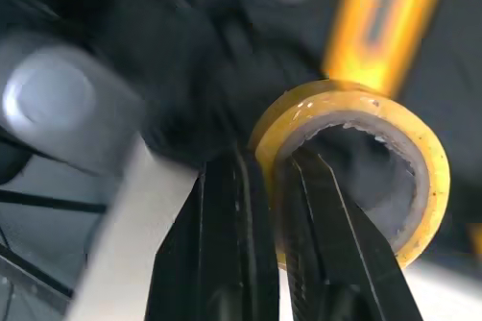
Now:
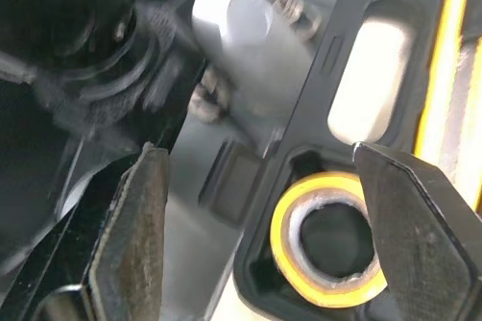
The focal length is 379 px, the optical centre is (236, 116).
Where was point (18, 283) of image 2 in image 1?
on the gripper
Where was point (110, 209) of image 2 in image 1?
on the gripper
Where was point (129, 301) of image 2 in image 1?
on the gripper
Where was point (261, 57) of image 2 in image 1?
out of view
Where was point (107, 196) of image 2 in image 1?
on the gripper
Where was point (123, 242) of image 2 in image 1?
on the gripper
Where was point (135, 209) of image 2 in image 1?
on the gripper
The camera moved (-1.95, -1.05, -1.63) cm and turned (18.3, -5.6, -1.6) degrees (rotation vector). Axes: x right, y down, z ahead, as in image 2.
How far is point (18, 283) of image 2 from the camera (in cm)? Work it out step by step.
In image 1: it moves with the camera, so can't triangulate
Estimated depth ~ 5.7 cm
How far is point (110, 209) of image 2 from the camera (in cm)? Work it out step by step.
In image 1: it moves with the camera, so can't triangulate
Estimated depth ~ 6.3 cm
